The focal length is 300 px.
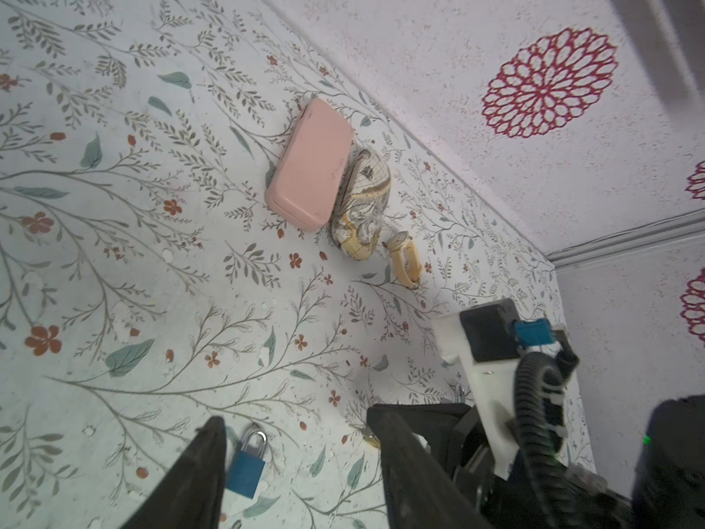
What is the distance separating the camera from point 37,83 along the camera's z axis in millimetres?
193

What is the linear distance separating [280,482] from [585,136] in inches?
27.80

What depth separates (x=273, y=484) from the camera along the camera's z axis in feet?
0.776

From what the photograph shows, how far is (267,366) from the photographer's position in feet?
0.850

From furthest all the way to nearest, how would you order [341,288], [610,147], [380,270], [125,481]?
[610,147]
[380,270]
[341,288]
[125,481]

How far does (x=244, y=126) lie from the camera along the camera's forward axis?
0.314m

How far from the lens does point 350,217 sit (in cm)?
33.5

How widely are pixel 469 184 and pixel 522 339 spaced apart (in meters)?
0.572

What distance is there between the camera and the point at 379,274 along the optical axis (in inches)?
15.52

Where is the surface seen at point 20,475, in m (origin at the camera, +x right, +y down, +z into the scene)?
(-0.190, 0.114, 0.142)

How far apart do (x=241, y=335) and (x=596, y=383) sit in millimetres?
809

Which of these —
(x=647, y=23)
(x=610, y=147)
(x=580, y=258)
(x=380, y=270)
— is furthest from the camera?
(x=580, y=258)

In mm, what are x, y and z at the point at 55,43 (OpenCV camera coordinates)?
(-247, -174, 209)

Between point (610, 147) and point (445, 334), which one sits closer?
point (445, 334)

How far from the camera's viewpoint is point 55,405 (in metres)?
0.159

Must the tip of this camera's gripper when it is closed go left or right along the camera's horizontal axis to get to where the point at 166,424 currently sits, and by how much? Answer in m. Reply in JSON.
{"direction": "left", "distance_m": 0.119}

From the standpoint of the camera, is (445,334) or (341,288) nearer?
(445,334)

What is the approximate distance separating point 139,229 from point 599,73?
66.4 centimetres

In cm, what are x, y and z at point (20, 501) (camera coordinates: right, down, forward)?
(-18.7, 12.6, 14.0)

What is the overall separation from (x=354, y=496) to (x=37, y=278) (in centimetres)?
31.0

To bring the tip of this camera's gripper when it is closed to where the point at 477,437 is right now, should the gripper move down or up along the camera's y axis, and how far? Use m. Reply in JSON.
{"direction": "down", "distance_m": 0.059}

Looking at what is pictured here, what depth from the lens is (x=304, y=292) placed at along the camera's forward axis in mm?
308

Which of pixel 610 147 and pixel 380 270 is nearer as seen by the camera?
pixel 380 270

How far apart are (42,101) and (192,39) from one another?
0.169 metres

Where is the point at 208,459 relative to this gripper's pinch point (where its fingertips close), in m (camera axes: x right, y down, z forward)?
(-0.021, -0.003, -0.022)

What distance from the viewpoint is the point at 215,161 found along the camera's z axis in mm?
279

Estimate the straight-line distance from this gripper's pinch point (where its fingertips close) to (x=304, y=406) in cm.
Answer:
19.7
